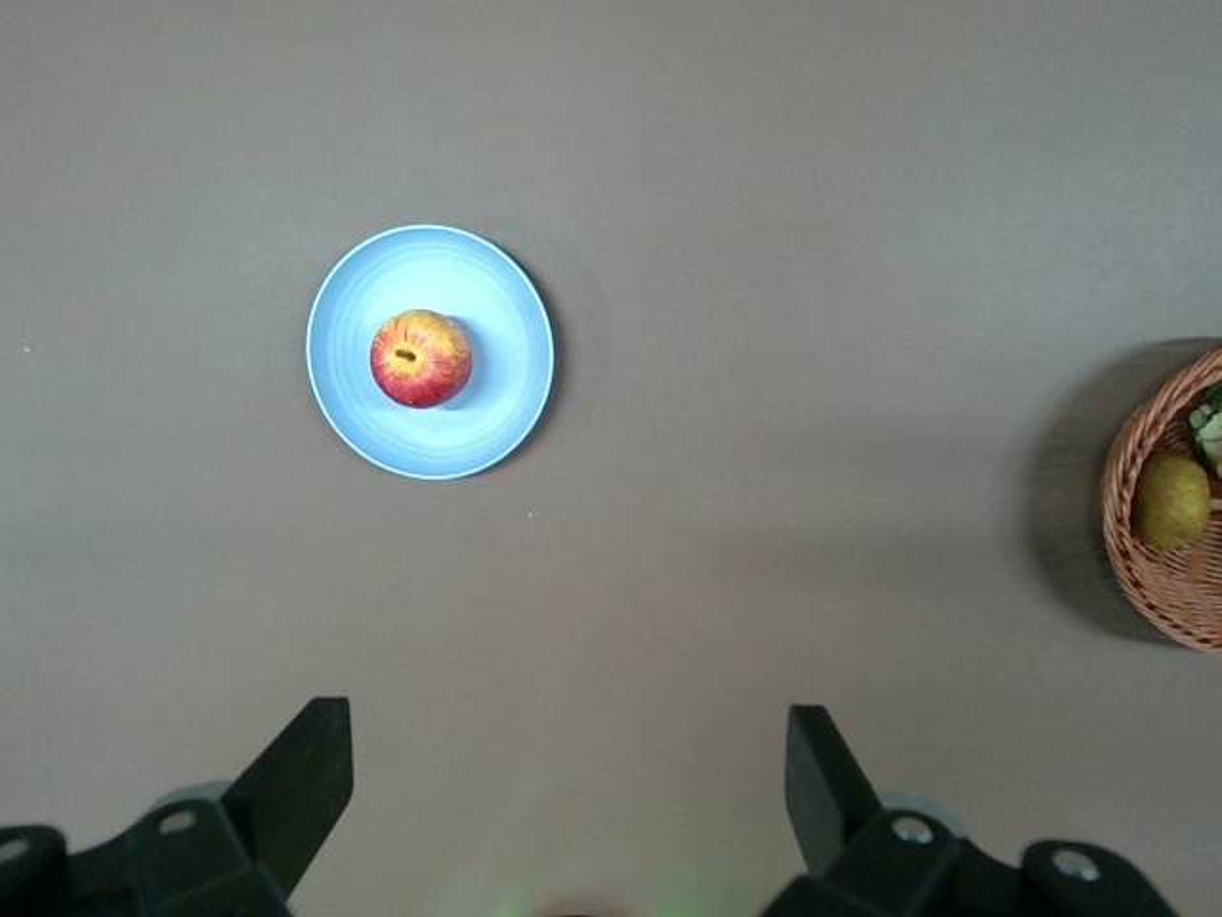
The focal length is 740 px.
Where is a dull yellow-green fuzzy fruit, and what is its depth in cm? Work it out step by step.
Pixel: (1173, 486)
Opposite edges: (1171, 453), (1171, 547)
Size in the image = 547 - 453 = 94 px
Actual size ≈ 6.7 cm
Depth = focal length * actual size / size in the image = 740 * 6.7 / 94 = 52.7 cm
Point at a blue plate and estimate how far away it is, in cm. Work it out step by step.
Pixel: (440, 268)
Opposite edges: (430, 226), (430, 478)
Size in the image = 478 - 226 = 252 px
Actual size ≈ 19.8 cm
Depth = focal length * actual size / size in the image = 740 * 19.8 / 252 = 58.1 cm
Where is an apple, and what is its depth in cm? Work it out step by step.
Pixel: (422, 348)
Opposite edges: (371, 359), (470, 359)
Size in the image = 470 - 371 = 99 px
Actual size ≈ 7.3 cm
Depth = focal length * actual size / size in the image = 740 * 7.3 / 99 = 54.6 cm
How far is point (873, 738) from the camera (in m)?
0.634
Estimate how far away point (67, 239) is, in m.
0.606
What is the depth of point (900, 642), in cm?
61.9
